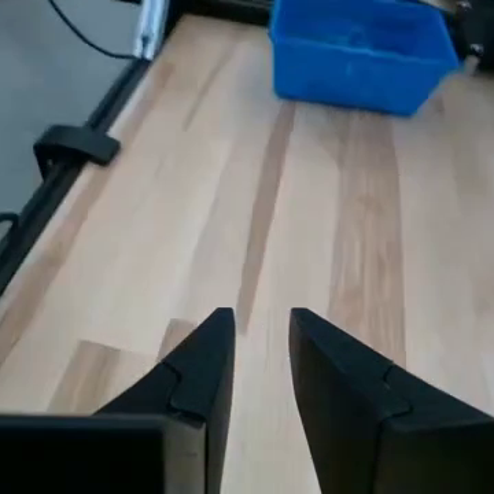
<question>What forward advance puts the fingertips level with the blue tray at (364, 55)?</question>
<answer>About 29.1 centimetres along the axis.</answer>
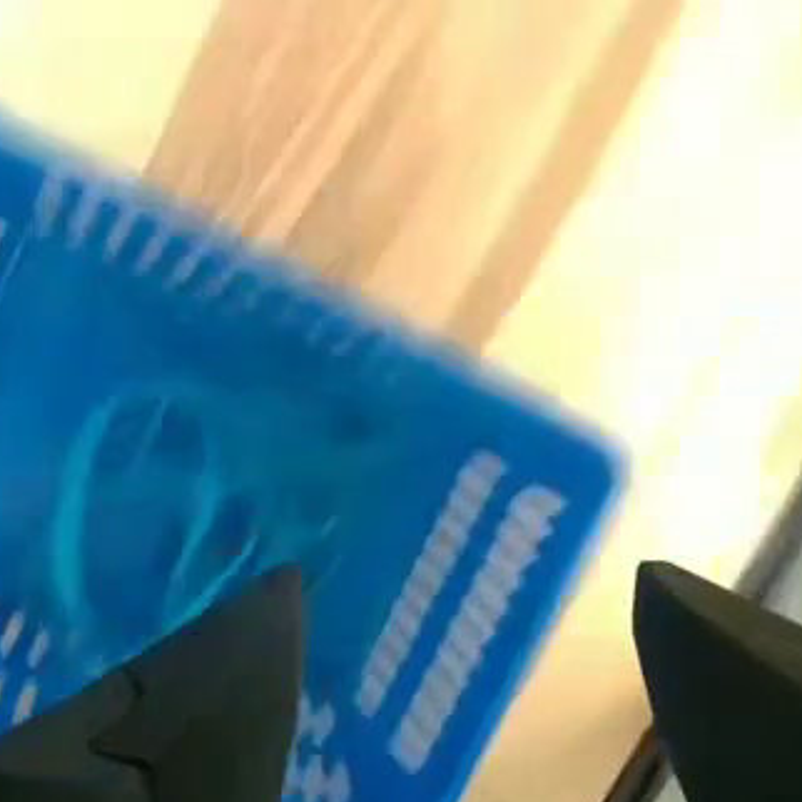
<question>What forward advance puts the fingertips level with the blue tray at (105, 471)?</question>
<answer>About 9.0 centimetres along the axis.</answer>
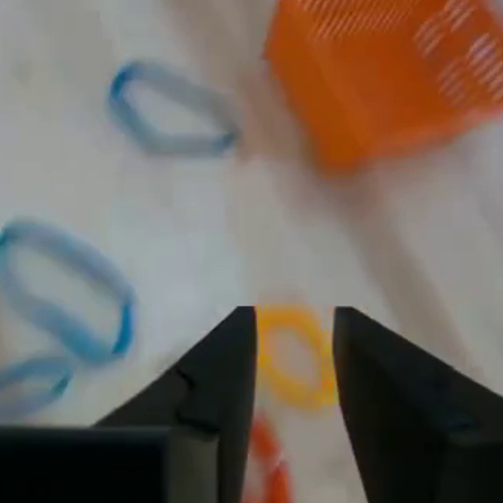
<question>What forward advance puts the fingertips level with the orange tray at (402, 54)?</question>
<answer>About 28.4 centimetres along the axis.</answer>
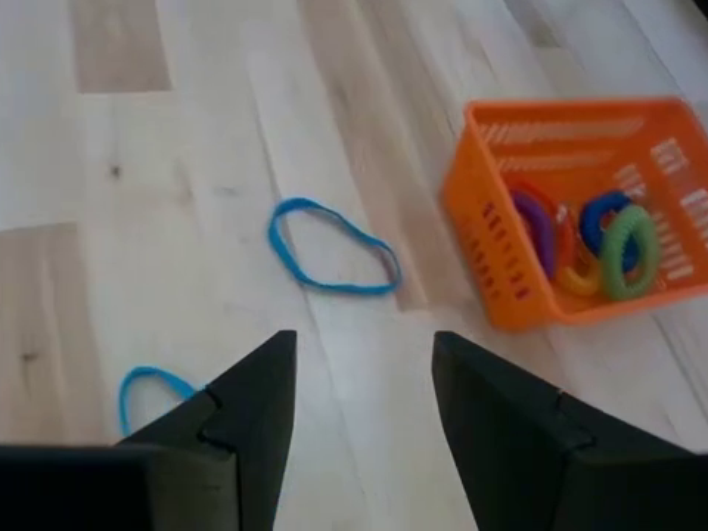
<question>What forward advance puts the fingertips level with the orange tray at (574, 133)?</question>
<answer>About 18.0 centimetres along the axis.</answer>
